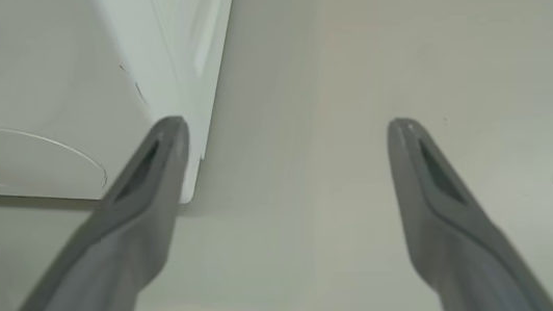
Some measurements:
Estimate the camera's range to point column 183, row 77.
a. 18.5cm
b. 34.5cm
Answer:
b.
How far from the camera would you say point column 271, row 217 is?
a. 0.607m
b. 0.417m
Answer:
b.
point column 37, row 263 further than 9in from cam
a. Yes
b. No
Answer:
a.
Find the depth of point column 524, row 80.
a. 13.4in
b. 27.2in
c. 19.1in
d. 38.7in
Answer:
c.
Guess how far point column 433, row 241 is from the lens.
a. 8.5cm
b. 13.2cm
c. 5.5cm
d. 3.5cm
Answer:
a.
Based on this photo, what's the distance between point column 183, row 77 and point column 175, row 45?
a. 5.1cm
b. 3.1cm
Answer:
b.
